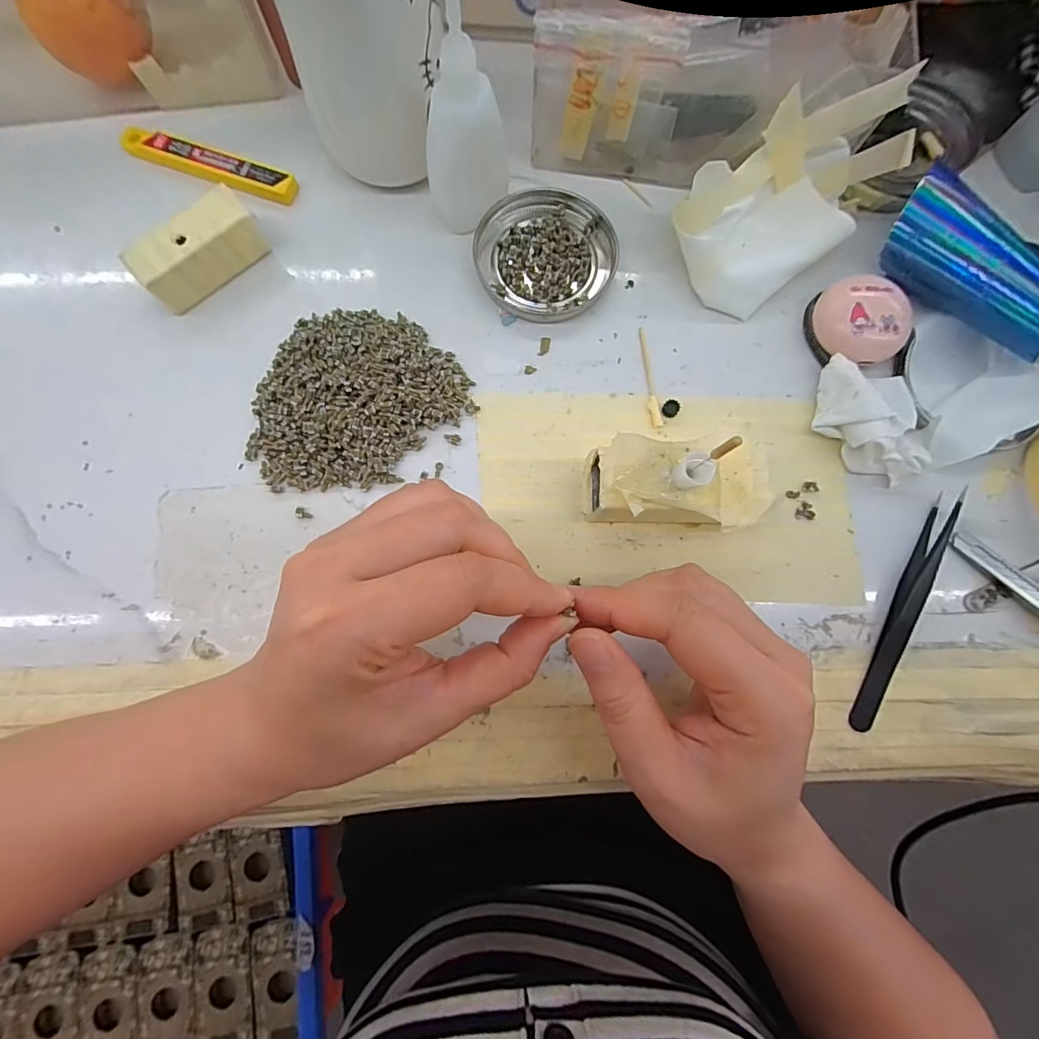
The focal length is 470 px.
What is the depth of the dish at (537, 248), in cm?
26.6
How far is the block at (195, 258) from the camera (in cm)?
24.6
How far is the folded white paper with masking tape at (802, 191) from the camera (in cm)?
24.6
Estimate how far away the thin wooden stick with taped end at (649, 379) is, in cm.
25.6
